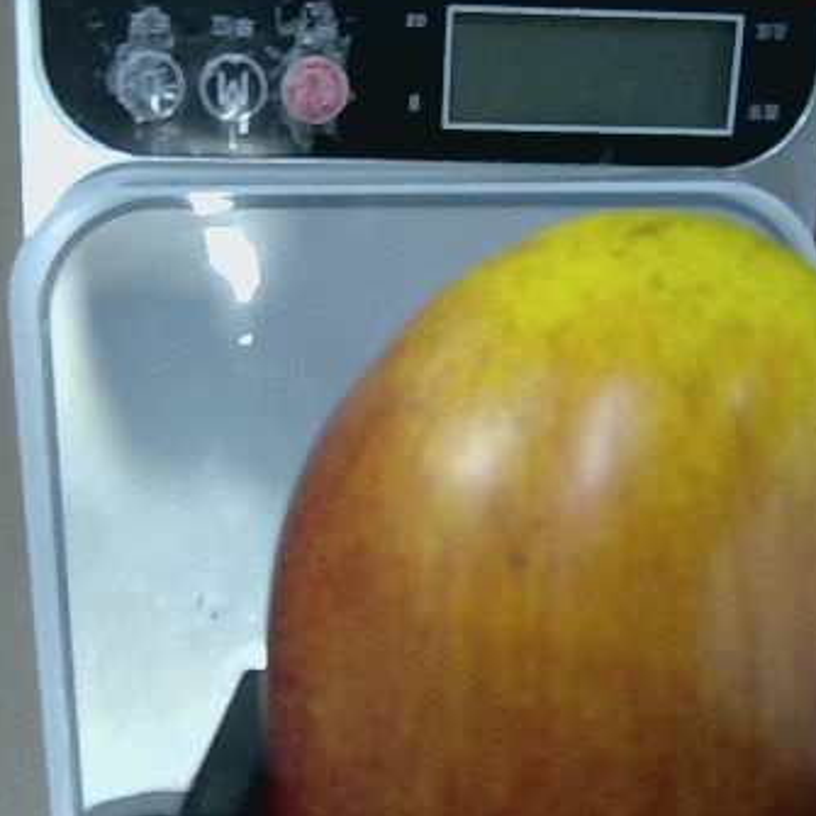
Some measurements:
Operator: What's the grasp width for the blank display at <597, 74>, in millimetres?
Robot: Approx. 23 millimetres
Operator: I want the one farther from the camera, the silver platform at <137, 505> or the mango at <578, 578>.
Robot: The silver platform
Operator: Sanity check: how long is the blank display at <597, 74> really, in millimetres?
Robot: Approx. 59 millimetres
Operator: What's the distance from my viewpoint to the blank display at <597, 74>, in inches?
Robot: Approx. 8.9 inches
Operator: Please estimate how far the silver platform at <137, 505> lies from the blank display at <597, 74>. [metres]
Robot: Approx. 0.131 metres
